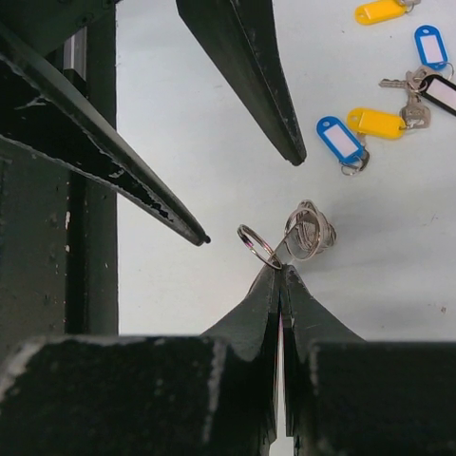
aim check on the yellow-tagged key @ (367, 121), tolerance 2 in
Answer:
No.
How far apart are the jaw tips and the blue-tagged key @ (429, 45)? Tell me briefly.
Answer:
Looks like 11.0 in.
how far forward along the gripper's axis is the yellow-tagged key @ (367, 121) relative to the finger tips
Tell me briefly.
Answer:
Looks like 7.2 in.
